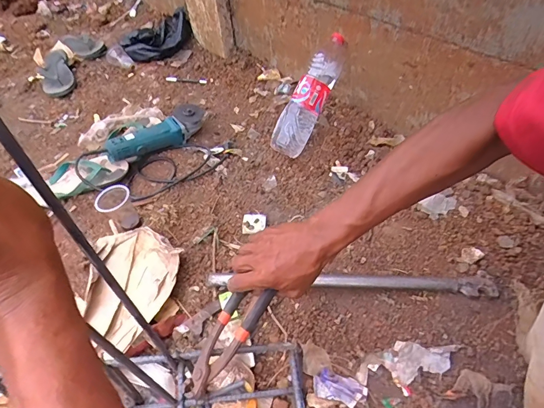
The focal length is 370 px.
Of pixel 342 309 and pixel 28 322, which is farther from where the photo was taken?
pixel 342 309

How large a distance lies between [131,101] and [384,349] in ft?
3.33

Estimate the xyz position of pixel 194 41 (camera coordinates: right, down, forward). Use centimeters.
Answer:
(-28.3, -59.2, 134.1)

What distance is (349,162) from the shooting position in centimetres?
90.0

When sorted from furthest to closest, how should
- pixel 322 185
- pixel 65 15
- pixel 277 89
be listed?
pixel 65 15 > pixel 277 89 > pixel 322 185

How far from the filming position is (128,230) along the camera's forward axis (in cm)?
80.0

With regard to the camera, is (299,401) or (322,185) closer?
(299,401)

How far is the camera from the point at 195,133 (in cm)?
100.0

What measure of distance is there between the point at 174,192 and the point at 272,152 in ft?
0.86

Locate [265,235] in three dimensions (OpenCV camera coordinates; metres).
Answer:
(-0.008, 0.039, 0.463)

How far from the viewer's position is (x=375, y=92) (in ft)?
3.01

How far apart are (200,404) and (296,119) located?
2.084 ft

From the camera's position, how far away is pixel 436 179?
382mm

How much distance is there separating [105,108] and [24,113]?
0.881ft

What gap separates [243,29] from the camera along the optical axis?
1.20m

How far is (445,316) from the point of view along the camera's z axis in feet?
2.04

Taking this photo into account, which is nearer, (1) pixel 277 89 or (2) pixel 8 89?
(1) pixel 277 89

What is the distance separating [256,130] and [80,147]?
1.621 feet

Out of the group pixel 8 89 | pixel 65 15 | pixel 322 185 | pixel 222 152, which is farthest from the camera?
pixel 65 15

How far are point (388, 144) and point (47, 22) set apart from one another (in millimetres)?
1605

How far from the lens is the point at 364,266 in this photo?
0.69 meters

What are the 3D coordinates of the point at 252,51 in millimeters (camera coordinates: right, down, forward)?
(-64, -504, 1222)

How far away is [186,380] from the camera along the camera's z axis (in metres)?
0.45
